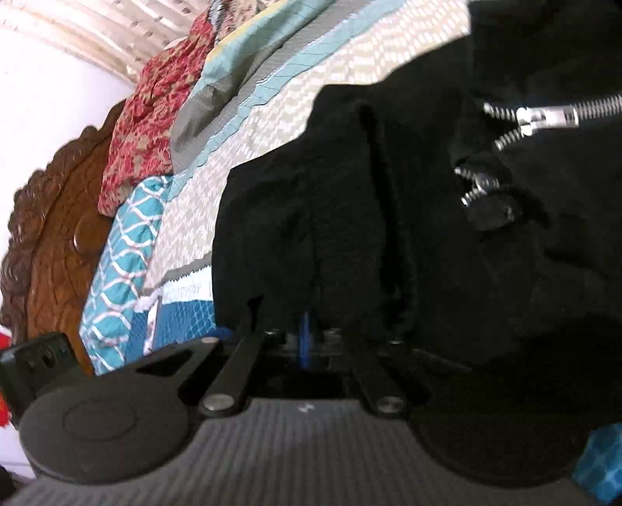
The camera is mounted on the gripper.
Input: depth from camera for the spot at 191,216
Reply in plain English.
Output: I'd estimate 47 centimetres.
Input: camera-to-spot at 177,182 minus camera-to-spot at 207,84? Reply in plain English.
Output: Approximately 11 centimetres.
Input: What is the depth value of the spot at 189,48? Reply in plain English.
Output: It's about 79 centimetres away.
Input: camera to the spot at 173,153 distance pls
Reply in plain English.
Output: The depth is 79 centimetres.
